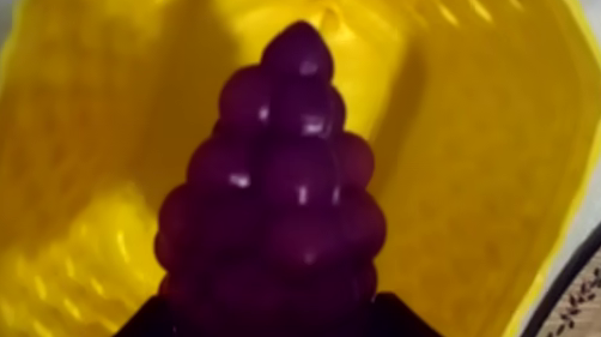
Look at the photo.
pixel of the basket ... (529, 109)
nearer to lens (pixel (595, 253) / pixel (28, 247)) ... Pixel (28, 247)
